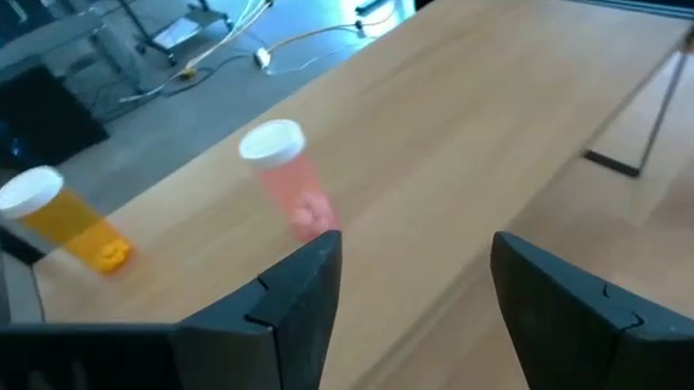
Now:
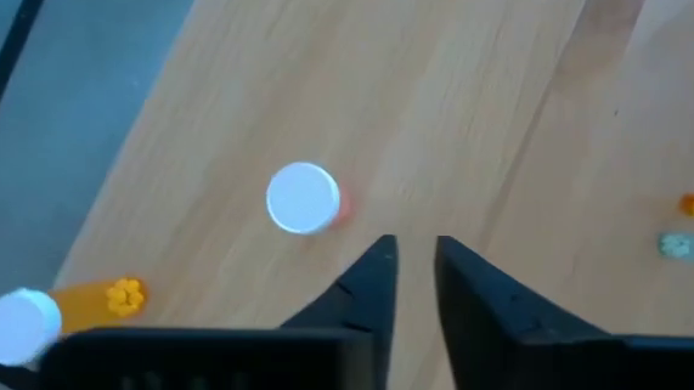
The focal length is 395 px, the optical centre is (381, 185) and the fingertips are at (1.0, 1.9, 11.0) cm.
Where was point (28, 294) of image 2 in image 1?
[49, 172]
